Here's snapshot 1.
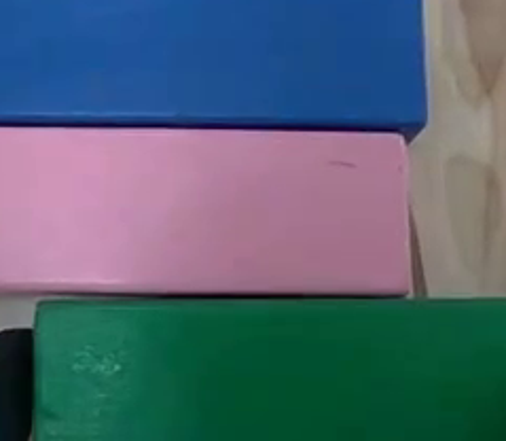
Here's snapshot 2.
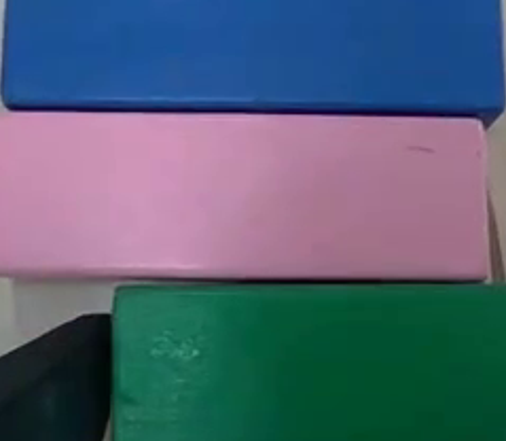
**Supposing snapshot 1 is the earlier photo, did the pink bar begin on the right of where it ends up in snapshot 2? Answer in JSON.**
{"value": "no"}

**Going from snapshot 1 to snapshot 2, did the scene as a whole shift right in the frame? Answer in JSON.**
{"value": "yes"}

